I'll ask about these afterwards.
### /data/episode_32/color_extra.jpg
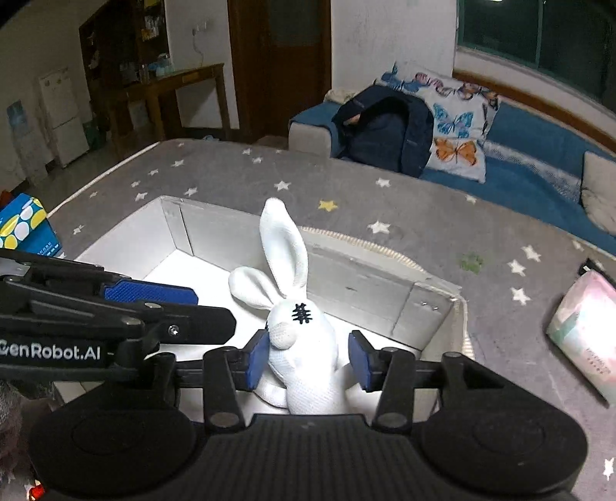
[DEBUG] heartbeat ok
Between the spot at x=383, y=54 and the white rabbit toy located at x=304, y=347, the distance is 74.6 in.
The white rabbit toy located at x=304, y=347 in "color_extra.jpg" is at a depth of 6.1 in.
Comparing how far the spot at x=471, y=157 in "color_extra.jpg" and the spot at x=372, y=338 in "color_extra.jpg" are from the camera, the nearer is the spot at x=372, y=338 in "color_extra.jpg".
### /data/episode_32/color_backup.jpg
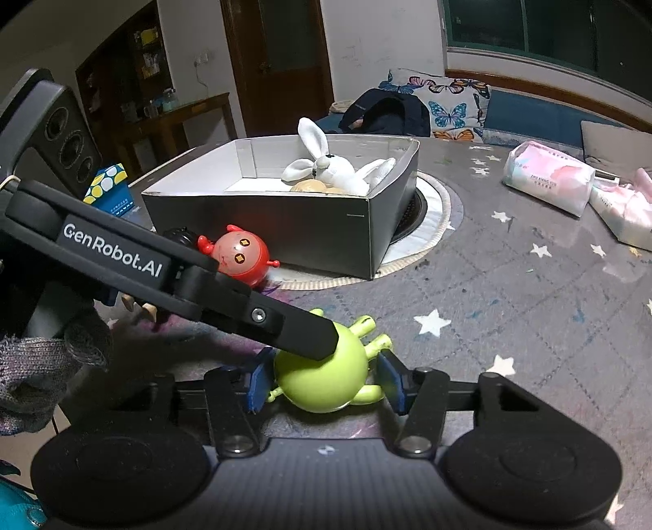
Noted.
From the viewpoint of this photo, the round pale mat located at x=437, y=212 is 12.4 in away.
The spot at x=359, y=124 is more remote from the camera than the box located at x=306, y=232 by 40.0 in.
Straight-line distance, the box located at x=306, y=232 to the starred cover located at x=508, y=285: 6.7 in.
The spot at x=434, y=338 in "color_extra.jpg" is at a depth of 7.2 in.
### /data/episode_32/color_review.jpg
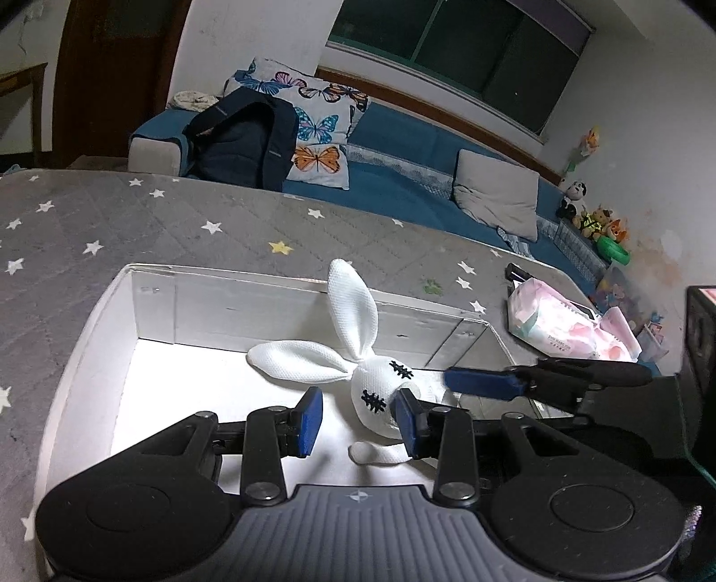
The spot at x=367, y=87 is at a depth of 66.2 in.
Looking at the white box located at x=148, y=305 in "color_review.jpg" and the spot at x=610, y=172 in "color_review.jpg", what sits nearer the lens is the white box located at x=148, y=305 in "color_review.jpg".
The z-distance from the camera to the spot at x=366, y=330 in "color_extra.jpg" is 8.8 in.
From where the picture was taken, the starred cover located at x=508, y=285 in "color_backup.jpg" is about 8.5 in away.
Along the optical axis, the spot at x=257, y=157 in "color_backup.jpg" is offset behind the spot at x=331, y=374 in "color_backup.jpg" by 11.5 in.
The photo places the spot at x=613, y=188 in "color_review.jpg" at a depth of 68.6 in.
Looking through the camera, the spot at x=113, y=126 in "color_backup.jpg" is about 120.1 in away.
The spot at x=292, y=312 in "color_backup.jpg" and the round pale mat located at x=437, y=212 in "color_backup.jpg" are 9.9 in apart.
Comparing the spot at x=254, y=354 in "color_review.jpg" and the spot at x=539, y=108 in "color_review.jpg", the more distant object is the spot at x=539, y=108 in "color_review.jpg".
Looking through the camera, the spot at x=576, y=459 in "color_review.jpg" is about 2.4 in away.
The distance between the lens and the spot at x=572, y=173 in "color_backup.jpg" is 10.3 in.
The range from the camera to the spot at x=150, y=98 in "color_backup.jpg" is 100.4 in.
